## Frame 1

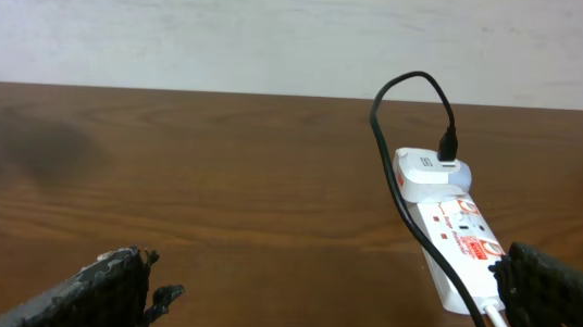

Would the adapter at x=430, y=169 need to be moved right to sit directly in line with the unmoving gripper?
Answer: no
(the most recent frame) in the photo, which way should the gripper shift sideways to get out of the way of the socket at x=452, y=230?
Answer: left
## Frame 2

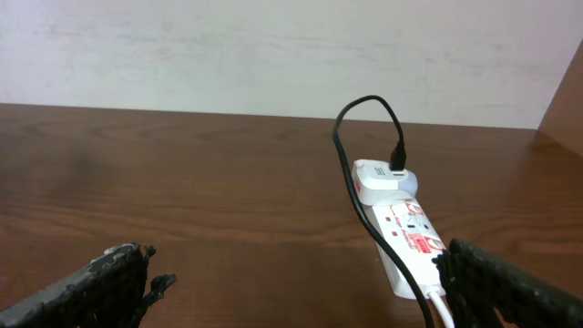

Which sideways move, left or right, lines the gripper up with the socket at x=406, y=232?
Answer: right
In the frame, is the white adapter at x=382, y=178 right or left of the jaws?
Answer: right
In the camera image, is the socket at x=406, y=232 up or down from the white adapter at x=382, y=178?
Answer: down
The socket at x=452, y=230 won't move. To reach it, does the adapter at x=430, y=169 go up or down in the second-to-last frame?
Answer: down
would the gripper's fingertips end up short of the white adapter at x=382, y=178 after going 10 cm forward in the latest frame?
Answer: yes
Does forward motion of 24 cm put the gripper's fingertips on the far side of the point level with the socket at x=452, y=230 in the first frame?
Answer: yes
